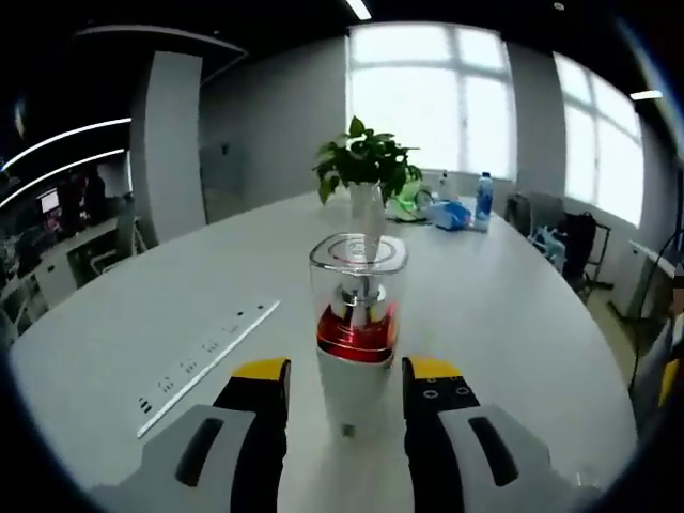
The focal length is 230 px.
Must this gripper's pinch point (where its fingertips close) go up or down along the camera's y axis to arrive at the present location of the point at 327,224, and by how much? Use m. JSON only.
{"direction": "up", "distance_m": 0.154}

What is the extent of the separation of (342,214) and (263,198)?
2.08m

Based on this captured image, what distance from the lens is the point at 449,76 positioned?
1529mm

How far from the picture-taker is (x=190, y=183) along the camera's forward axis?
2.06 m

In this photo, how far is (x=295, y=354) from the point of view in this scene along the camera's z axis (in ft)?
0.79

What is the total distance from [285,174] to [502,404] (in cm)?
264.4

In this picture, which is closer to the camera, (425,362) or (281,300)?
(425,362)

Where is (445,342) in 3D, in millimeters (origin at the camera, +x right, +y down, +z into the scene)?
(124, 107, 251)

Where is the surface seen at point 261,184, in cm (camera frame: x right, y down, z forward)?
(-103.4, -88.6, 254.2)

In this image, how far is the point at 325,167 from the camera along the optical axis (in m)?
0.80

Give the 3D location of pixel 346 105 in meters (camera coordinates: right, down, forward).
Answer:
(0.008, -1.545, 1.946)

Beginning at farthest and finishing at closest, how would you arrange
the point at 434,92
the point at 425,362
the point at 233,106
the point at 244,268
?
the point at 233,106 → the point at 434,92 → the point at 244,268 → the point at 425,362

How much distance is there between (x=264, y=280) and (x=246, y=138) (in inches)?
107.15

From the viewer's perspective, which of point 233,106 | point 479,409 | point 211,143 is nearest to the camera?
point 479,409

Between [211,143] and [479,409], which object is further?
[211,143]

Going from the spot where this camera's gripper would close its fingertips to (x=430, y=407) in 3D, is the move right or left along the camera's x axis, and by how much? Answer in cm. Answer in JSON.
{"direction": "right", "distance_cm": 3.0}

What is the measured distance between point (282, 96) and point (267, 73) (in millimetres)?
482

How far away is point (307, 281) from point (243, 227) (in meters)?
0.47

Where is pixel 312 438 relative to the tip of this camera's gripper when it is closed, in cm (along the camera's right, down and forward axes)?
(-2.6, 10.5, 2.2)

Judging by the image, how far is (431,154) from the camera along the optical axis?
1928 mm

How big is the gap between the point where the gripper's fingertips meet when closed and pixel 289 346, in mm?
155

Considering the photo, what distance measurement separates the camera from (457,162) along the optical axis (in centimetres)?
187.3

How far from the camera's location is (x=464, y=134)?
1738mm

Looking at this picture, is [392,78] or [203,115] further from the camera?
[203,115]

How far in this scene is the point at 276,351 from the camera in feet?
0.80

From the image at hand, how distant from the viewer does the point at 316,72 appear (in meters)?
1.87

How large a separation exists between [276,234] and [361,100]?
2.02 metres
